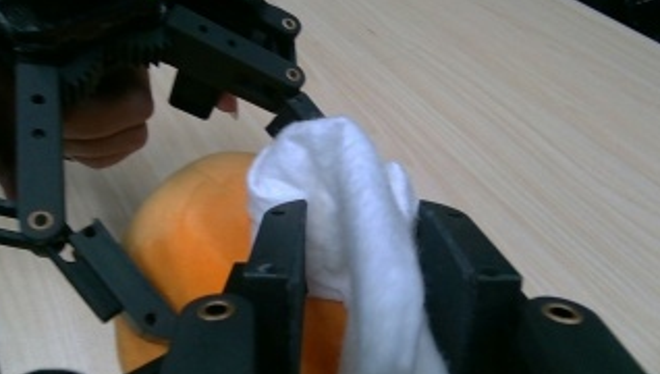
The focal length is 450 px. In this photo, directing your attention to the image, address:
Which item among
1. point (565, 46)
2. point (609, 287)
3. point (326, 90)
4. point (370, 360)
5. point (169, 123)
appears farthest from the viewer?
point (565, 46)

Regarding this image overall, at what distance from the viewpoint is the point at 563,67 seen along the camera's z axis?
1.379 feet

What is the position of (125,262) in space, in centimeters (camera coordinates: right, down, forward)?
(-5.4, 2.0, 11.7)

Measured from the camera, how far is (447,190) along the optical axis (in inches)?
11.89

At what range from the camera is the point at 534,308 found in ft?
0.220

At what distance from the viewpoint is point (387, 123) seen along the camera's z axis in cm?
34.2

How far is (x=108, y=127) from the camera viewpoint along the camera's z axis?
0.169 metres

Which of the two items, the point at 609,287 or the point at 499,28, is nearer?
the point at 609,287

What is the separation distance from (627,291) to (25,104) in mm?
304

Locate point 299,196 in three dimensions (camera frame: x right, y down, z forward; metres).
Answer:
(-0.006, 0.002, 0.095)

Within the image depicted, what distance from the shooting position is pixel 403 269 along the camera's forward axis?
0.255 ft

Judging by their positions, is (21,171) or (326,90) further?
(326,90)

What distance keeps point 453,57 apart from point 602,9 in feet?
4.430

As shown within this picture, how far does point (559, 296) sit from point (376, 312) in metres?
0.223

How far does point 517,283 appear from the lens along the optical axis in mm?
71

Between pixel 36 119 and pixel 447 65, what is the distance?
348mm

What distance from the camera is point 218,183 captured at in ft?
0.435

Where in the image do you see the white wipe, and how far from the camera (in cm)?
[355,256], 8.1 cm
